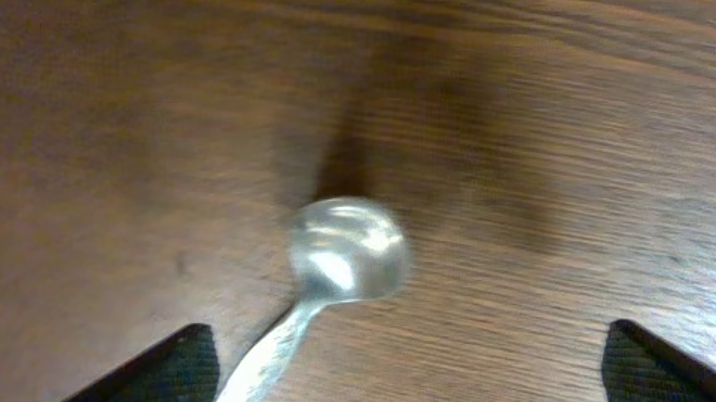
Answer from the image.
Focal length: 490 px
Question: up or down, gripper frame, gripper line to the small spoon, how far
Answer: up: 0.3 inches

